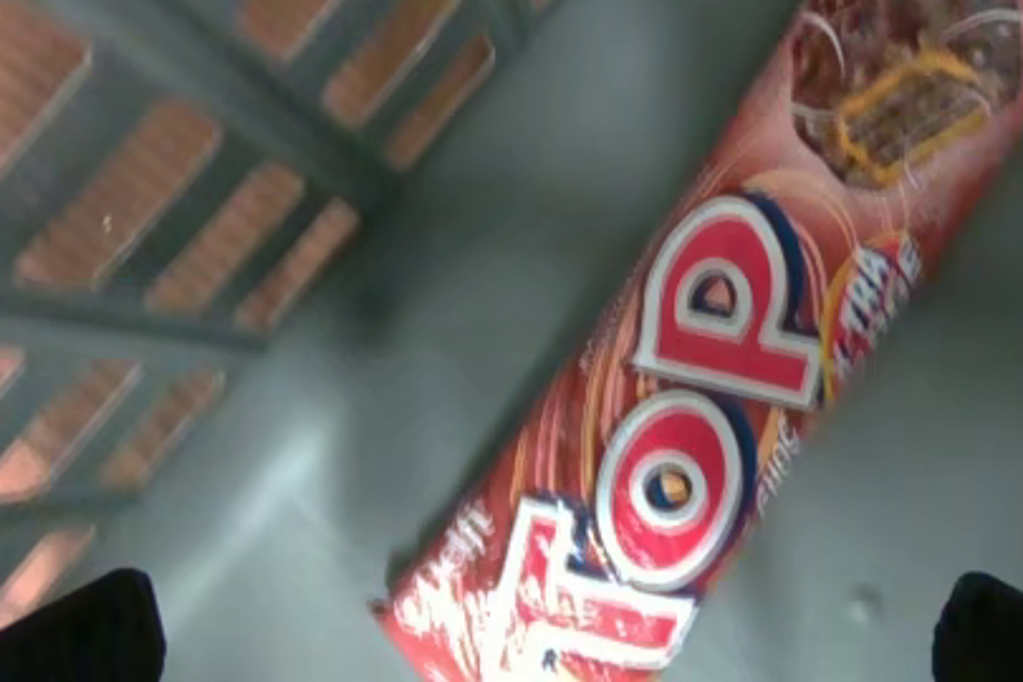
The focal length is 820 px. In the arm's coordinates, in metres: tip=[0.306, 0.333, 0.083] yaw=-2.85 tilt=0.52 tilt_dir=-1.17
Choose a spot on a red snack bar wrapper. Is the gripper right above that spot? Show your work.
Red snack bar wrapper: pixel (544, 604)
Spot straight below the gripper: (552, 545)
Offset right in the image: about -0.001 m
Offset up in the image: about -0.010 m
Image right, in the arm's axes = (cos(yaw), sin(yaw)) = (cos(-2.85), sin(-2.85)) = (-0.958, -0.287)
Image up, in the arm's axes = (-sin(yaw), cos(yaw)) = (0.287, -0.958)
Move = offset right * image right + offset up * image up = -0.001 * (-0.958, -0.287) + (-0.010) * (0.287, -0.958) = (-0.002, 0.010) m
New position = tip + move = (0.306, 0.333) + (-0.002, 0.010) = (0.304, 0.343) m
Distance to move = sqrt((-0.002)^2 + 0.010^2) = 0.010 m
Lined up (within 0.02 m)? 0.010 < 0.02, so yes
